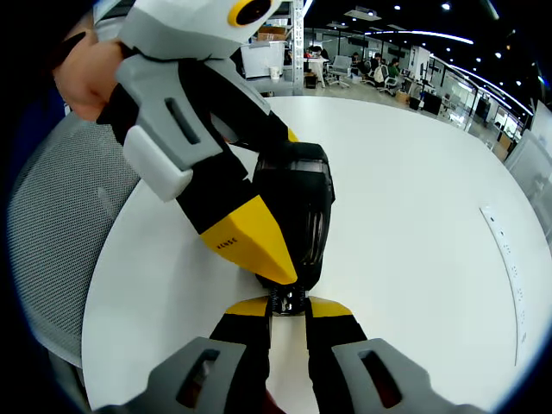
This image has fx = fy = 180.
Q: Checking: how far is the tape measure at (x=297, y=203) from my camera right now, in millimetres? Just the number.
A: 90
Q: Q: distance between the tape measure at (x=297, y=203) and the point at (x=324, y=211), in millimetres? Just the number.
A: 15
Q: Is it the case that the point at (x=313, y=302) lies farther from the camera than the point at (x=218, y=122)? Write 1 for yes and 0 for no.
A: 0
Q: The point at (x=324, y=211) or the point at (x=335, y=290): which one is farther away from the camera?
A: point at (x=335, y=290)
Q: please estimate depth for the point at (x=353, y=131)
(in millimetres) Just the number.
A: 299
